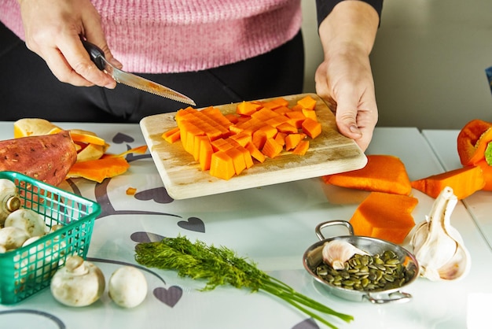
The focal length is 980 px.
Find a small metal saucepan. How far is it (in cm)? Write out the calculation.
Position in the image: (369, 249)
Edge pixels: (309, 247), (412, 282)
Apparent span = sqrt((412 - 309)^2 + (282 - 247)^2) = 109 px
True span: about 11.8 cm
Depth = focal length * true span / apparent span = 980 * 11.8 / 109 = 106.1 cm
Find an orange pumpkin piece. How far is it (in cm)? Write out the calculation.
Position in the image: (376, 176)
Edge pixels: (322, 177), (407, 175)
Apparent span = sqrt((407 - 322)^2 + (177 - 175)^2) = 85 px
True span: about 11.1 cm
Depth = focal length * true span / apparent span = 980 * 11.1 / 85 = 128.0 cm
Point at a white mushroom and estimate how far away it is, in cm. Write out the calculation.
Position in the image: (78, 282)
Edge pixels: (50, 287), (104, 278)
Apparent span = sqrt((104 - 50)^2 + (287 - 278)^2) = 55 px
True span: about 5.6 cm
Depth = focal length * true span / apparent span = 980 * 5.6 / 55 = 99.8 cm
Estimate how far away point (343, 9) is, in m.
1.41
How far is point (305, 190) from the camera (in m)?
1.29
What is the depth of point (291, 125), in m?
1.26
